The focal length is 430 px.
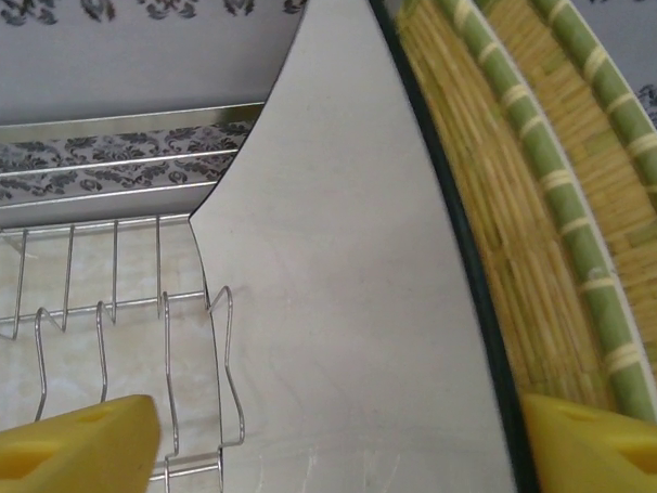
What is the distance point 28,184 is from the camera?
0.284 meters

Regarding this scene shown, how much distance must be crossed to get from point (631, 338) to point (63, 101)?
265mm

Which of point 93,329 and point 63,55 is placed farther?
point 93,329

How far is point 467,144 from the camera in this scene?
0.142 m

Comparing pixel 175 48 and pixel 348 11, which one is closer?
pixel 348 11

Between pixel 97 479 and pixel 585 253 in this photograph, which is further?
pixel 585 253

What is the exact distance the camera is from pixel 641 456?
71 millimetres

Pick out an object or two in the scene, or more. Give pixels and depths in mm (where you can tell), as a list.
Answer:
- white plate (353, 293): 151 mm
- yellow plates (548, 206): 116 mm
- rack wires (103, 315)

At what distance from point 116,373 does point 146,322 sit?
0.039m

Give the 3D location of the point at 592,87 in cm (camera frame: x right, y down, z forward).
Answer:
(8.7, -5.2, 13.9)

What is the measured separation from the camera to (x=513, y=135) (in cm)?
12.6

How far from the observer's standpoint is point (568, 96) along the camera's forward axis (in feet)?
0.474

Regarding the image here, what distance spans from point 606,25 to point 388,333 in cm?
22.0

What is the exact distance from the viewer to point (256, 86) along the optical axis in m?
0.236

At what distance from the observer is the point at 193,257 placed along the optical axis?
325 millimetres

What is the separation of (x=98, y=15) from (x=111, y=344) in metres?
0.210

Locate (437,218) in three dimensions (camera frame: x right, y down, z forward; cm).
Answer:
(2.8, -0.7, 11.0)

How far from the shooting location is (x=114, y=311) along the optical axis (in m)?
0.303
